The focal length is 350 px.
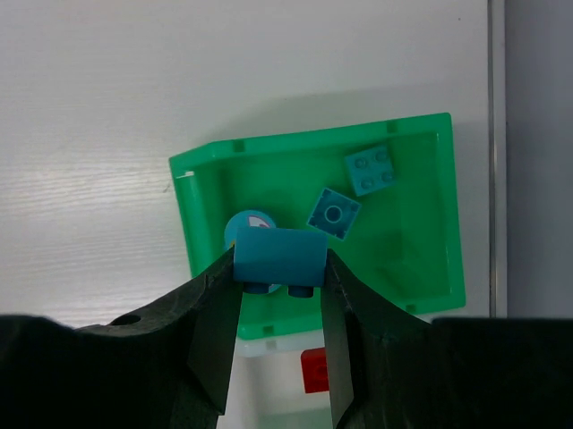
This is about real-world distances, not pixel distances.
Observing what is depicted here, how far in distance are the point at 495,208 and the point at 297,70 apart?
0.201 meters

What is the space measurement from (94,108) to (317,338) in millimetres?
238

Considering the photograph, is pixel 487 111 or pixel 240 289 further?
pixel 487 111

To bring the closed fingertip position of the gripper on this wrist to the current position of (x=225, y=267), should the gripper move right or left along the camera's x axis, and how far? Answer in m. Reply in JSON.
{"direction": "left", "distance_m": 0.017}

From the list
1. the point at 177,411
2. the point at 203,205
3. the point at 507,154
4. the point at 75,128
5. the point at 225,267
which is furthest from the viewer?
the point at 507,154

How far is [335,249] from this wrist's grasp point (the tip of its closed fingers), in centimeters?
14.5

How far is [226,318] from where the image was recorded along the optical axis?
11.3 centimetres

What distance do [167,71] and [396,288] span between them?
234 millimetres

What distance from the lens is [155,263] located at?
11.28 inches

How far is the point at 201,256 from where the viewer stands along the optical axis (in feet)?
0.806

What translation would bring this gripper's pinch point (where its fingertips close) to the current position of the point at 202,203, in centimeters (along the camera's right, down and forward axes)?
(-5.6, -2.5, 9.0)

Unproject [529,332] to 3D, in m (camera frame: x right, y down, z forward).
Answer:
(0.023, 0.011, 0.033)

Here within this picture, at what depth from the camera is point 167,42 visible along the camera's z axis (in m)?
0.266

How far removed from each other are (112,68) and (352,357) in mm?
288

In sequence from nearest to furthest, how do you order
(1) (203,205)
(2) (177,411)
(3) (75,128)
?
(2) (177,411)
(1) (203,205)
(3) (75,128)

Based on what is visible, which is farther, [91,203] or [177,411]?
[91,203]

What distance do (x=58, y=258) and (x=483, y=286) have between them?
35.5 centimetres

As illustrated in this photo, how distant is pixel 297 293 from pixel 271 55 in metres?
0.210

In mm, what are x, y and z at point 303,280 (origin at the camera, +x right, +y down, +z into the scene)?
(3, 23, 121)

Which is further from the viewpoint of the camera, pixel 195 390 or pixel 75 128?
pixel 75 128

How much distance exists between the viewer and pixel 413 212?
0.257 metres

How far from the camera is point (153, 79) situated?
269mm

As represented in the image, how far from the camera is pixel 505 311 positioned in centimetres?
30.8

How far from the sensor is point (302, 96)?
0.902 ft

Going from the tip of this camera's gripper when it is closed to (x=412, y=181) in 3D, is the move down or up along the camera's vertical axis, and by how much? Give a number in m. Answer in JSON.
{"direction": "up", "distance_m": 0.040}

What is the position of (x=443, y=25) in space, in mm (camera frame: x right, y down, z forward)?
(118, -147, 272)

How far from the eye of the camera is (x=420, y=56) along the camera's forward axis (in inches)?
10.80
